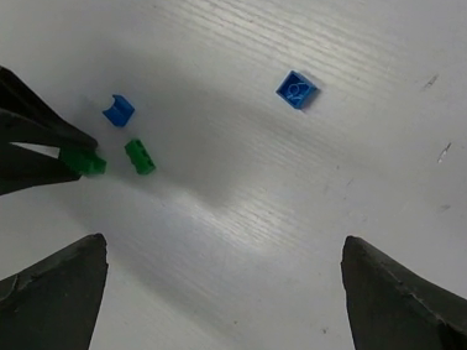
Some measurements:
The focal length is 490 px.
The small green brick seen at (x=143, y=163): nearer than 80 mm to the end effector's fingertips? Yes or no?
no
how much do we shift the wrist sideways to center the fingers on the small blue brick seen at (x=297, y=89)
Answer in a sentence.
To line the gripper up with the small blue brick seen at (x=297, y=89), it needs to move 37 mm to the right.
